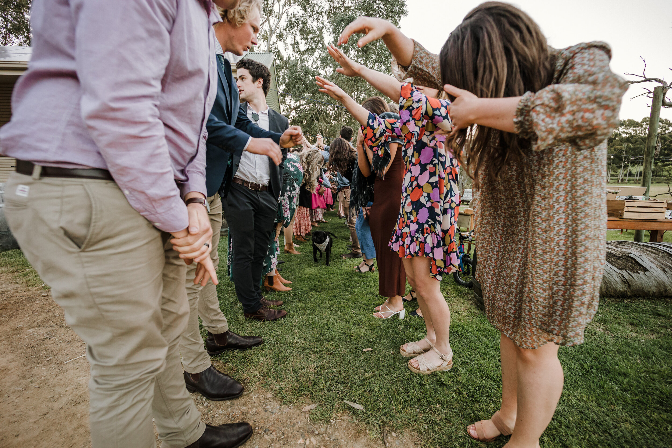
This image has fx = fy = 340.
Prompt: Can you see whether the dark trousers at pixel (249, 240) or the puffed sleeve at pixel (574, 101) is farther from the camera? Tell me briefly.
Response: It would be the dark trousers.

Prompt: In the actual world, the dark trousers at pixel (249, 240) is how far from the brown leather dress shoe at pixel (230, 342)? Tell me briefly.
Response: It's about 0.61 meters.

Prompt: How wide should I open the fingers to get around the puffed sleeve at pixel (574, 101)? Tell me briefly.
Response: Probably around 0.19 meters.

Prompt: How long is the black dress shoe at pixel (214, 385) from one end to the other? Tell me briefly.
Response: Probably 0.28 meters.

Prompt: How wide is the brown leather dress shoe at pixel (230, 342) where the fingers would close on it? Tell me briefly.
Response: Probably around 0.11 meters.

